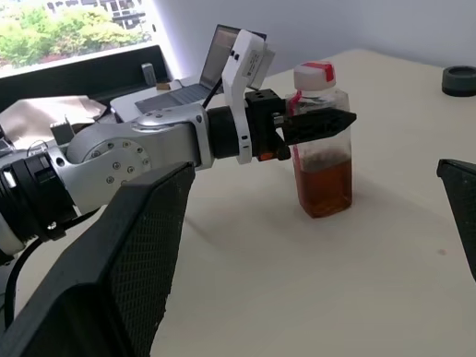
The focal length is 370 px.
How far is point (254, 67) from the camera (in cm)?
31.2
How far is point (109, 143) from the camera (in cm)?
27.3
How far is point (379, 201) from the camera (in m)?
0.38
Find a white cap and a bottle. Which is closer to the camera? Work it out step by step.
White cap: pixel (313, 76), depth ≈ 31.8 cm
Bottle: pixel (323, 165), depth ≈ 35.2 cm
Compare the depths: 31.8 < 35.2
Closer: white cap
